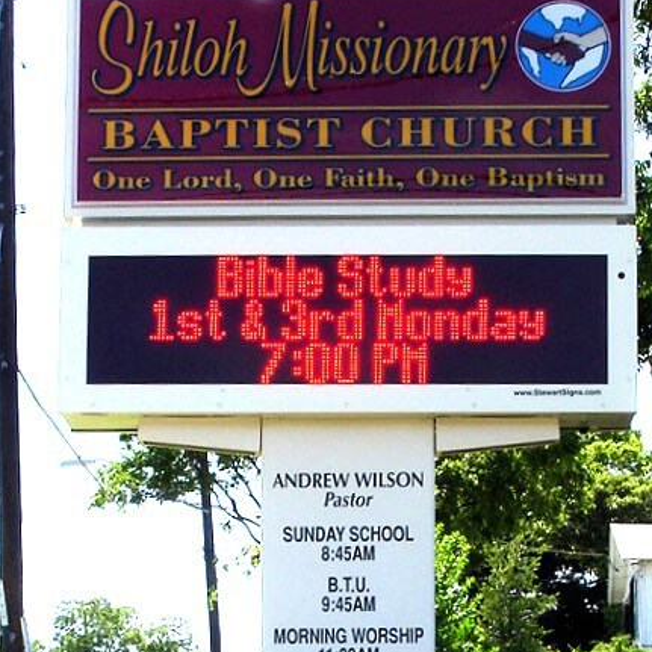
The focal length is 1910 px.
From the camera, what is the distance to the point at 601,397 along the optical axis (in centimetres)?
1327

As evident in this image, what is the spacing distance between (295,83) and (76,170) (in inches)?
69.3

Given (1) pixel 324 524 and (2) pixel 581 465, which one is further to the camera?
(2) pixel 581 465

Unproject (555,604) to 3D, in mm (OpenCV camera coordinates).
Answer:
(5938, 7187, 49062)

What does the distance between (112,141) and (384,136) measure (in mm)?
2027

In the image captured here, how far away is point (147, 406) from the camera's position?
13.3 meters

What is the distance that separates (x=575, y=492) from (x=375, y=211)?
1360 centimetres

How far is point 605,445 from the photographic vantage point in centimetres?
4016

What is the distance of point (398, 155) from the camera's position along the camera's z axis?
14.1 metres

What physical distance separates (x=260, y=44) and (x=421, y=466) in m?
3.40

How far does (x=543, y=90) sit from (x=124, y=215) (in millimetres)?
3246

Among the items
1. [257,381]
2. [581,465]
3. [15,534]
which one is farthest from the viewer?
[581,465]

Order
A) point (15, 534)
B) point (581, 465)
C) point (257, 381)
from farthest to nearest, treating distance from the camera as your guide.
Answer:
1. point (581, 465)
2. point (15, 534)
3. point (257, 381)

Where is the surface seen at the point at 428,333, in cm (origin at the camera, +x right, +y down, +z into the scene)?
(71, 5, 1323)

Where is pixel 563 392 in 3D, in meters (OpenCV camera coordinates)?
(1.66, 0.46, 13.28)

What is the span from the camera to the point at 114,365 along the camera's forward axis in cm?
1339

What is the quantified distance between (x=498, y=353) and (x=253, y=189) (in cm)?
225

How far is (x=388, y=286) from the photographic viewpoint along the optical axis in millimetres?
13281

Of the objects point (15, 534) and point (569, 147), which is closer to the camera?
point (569, 147)

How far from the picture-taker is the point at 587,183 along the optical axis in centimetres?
1400

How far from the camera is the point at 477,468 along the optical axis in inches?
1016

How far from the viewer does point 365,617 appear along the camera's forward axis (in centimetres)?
1375

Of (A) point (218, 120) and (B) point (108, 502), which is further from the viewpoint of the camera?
(B) point (108, 502)
